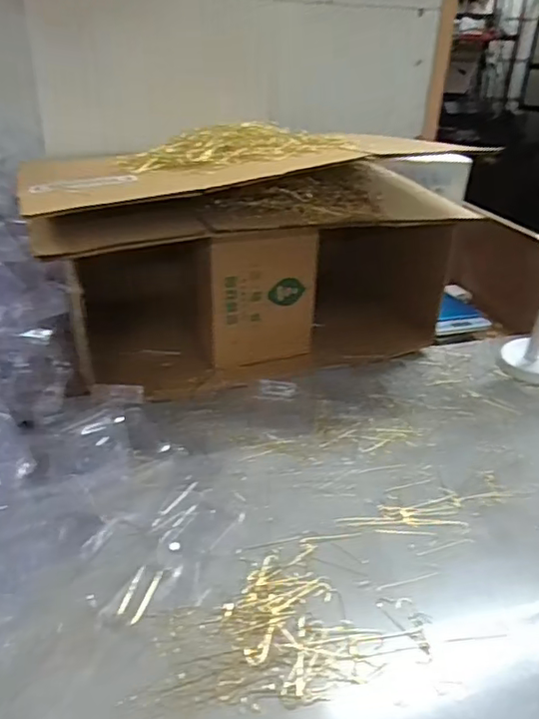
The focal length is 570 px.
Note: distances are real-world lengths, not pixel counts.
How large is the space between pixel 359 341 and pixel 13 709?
68.2cm

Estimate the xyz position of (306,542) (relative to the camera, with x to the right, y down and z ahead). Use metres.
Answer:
(0.035, 0.169, 0.532)

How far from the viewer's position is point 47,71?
814 mm

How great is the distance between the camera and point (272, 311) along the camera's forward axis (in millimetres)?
788

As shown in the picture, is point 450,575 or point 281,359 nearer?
point 450,575

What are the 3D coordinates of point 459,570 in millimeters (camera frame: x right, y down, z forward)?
(170, 189, 515)

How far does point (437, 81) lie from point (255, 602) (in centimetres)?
109.5

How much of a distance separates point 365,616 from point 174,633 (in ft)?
0.505

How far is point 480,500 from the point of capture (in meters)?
0.597

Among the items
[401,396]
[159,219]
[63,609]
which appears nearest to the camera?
[63,609]

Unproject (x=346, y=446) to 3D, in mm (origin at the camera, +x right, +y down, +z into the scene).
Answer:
(89, 100, 660)

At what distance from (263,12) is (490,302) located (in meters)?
0.652

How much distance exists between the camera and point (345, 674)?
0.423 m

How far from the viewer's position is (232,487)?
0.582 meters

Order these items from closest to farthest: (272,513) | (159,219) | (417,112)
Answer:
(272,513)
(159,219)
(417,112)

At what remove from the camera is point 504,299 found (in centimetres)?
108.6

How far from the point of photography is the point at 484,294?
3.673 ft

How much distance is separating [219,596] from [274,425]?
24.6cm

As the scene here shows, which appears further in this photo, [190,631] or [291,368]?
[291,368]

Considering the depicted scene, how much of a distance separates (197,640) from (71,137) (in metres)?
0.730

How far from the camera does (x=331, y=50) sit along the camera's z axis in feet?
3.398

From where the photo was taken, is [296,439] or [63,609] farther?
[296,439]

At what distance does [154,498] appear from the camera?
21.82 inches
